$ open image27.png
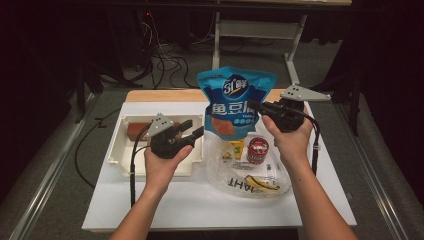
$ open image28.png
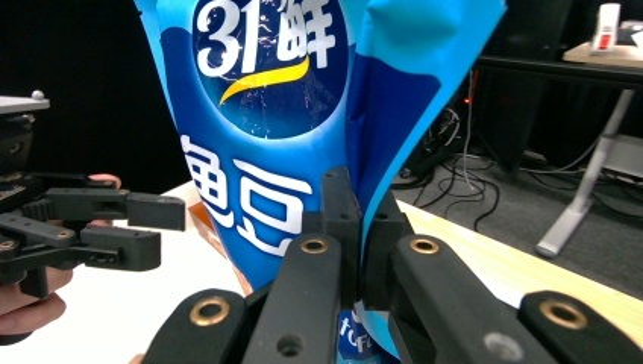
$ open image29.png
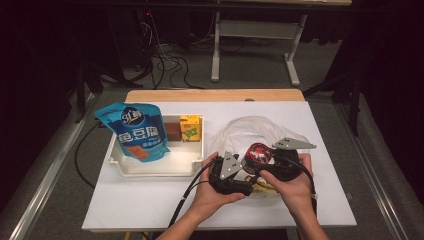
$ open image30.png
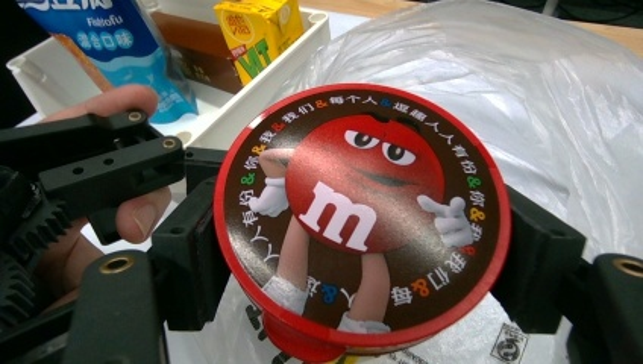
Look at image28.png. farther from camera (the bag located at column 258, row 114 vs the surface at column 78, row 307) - the surface at column 78, row 307
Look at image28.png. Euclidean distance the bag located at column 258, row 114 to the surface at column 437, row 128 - 181.4 cm
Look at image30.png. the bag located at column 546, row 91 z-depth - 20.4 cm
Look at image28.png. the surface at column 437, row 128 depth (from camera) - 180.1 cm
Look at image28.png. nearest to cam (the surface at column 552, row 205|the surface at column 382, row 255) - the surface at column 382, row 255
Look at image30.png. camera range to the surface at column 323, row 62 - 19.9 cm
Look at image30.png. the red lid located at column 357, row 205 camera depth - 6.0 cm
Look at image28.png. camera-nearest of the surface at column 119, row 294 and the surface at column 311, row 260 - the surface at column 311, row 260
